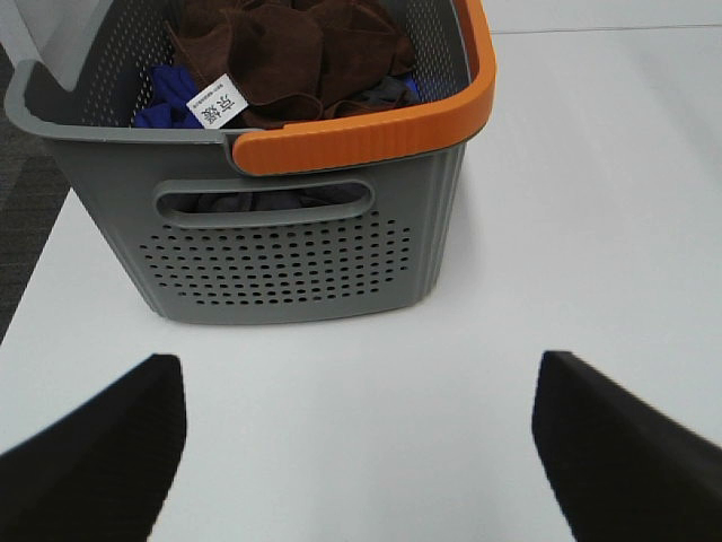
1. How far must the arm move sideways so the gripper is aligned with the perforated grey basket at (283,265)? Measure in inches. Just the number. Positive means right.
-1.8
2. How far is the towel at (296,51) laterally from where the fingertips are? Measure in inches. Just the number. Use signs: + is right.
-1.8
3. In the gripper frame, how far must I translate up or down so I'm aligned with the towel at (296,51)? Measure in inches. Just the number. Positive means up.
+2.3
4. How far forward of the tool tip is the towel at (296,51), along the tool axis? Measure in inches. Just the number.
15.1
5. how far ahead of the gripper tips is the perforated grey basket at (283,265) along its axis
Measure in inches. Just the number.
9.0
